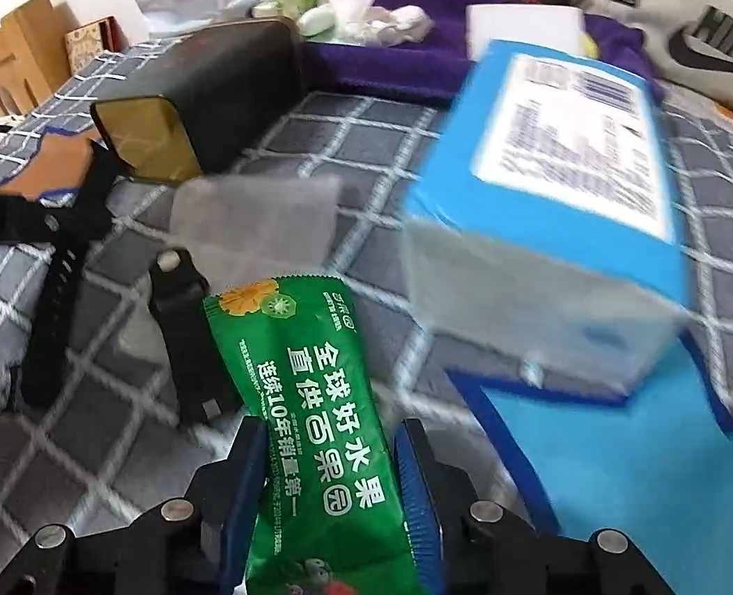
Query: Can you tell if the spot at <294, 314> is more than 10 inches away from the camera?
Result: No.
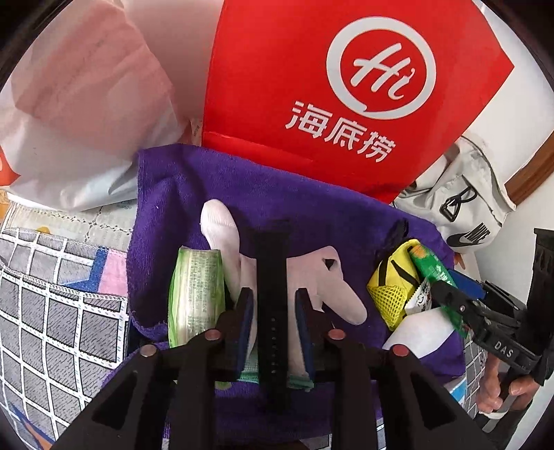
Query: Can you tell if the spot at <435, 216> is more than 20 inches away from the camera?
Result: No.
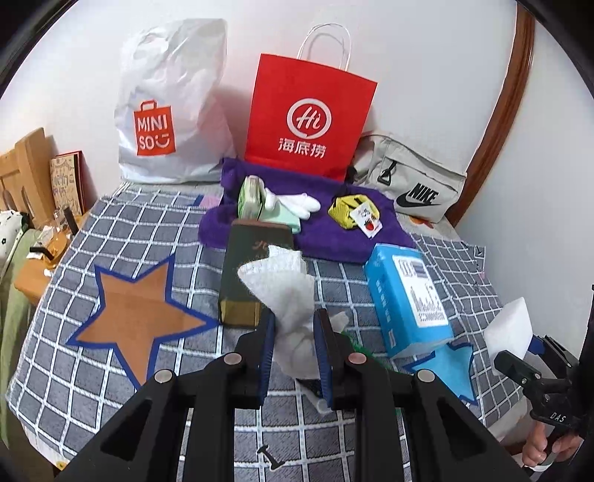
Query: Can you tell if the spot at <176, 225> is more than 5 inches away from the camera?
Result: Yes.
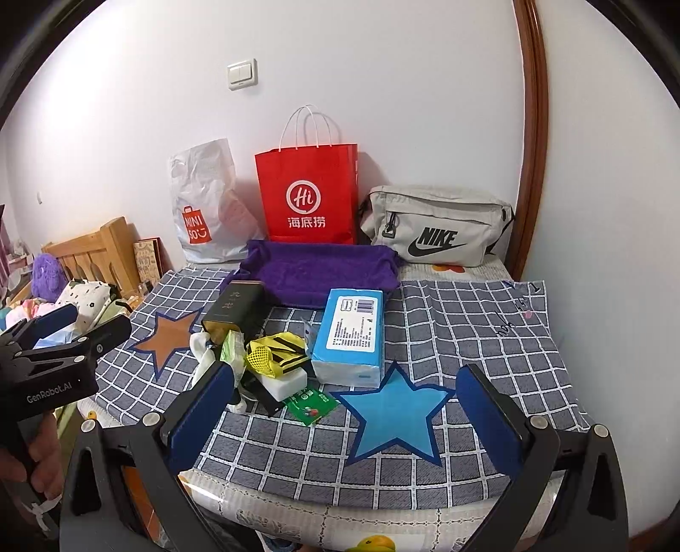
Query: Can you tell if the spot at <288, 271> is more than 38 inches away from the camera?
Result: No.
